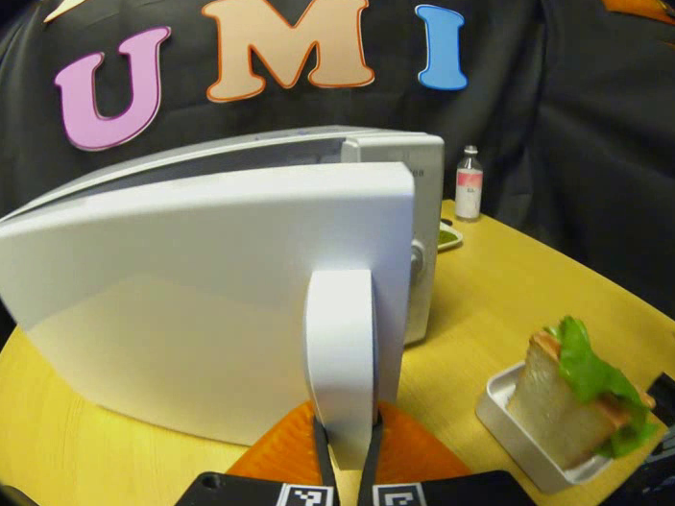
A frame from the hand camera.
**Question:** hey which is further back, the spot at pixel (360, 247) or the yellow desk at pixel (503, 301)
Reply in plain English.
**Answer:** The yellow desk at pixel (503, 301) is deeper.

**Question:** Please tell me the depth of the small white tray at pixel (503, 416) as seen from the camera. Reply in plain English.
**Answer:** Approximately 7.0 in.

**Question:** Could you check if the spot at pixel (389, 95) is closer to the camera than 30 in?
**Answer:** yep

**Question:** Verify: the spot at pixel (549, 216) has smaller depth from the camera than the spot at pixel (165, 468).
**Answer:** nope

